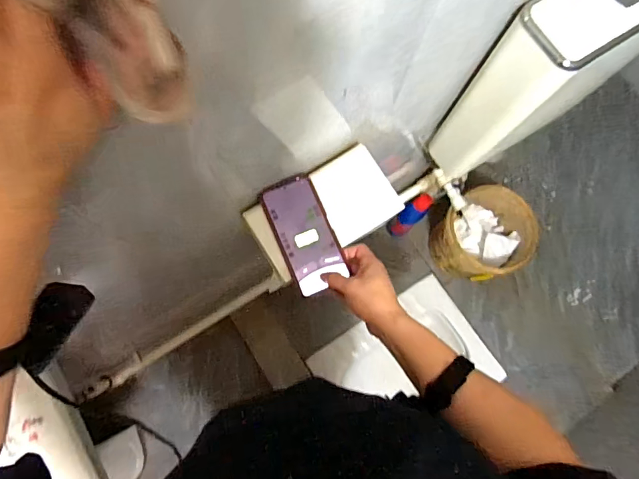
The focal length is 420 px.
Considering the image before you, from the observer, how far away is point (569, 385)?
1462mm

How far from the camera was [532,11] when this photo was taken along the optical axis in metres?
0.55

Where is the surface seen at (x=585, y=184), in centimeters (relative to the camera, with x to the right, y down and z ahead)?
(99.7, -20.7, 161.5)

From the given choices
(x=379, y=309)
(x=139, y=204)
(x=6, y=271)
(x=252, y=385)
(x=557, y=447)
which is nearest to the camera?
(x=6, y=271)

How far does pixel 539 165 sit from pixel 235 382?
1.31 meters

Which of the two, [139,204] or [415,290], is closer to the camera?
[139,204]

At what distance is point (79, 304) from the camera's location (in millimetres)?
321

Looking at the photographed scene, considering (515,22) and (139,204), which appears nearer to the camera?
(515,22)

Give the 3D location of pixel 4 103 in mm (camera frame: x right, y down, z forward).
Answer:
(-144, -62, 189)

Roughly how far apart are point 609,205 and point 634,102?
474 mm

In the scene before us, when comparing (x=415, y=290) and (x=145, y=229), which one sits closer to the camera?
(x=145, y=229)

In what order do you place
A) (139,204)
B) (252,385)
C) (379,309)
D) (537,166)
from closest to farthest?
(379,309) → (139,204) → (252,385) → (537,166)

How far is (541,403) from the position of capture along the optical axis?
1.44 meters

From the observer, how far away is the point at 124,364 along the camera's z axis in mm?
1043

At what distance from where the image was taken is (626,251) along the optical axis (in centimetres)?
154.5

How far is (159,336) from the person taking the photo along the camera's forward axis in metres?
1.09

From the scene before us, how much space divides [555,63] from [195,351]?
48.83 inches

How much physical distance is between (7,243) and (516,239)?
1329mm

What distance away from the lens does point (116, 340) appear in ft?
3.36

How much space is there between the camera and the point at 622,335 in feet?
4.95

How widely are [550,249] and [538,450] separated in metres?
1.32

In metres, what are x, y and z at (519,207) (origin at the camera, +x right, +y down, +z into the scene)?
(0.590, -0.096, 1.269)

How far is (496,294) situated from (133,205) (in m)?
1.17
